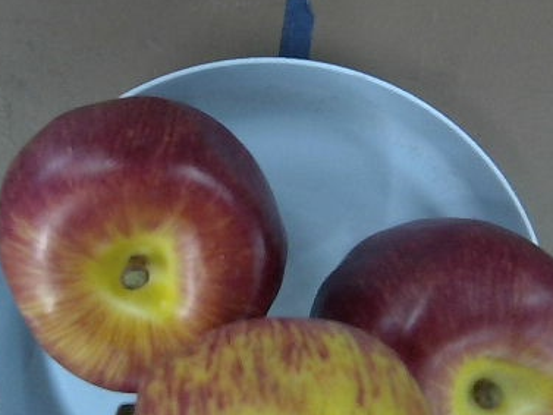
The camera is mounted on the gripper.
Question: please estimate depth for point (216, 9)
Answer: I'd estimate 21.6cm.

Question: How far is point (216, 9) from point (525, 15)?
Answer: It comes to 9.9cm.

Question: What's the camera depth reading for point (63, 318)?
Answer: It's about 16.0cm away.

